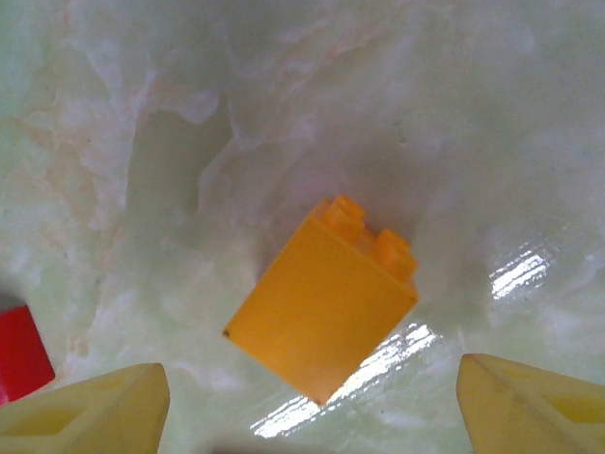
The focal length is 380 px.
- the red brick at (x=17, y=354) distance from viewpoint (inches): 5.5
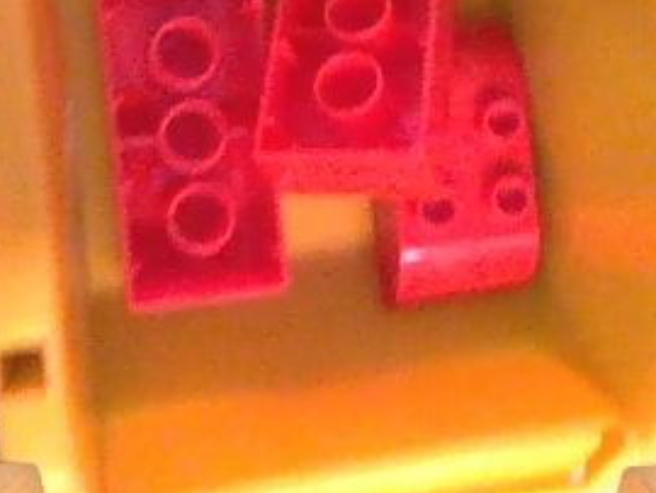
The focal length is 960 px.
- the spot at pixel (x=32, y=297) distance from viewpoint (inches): 5.0
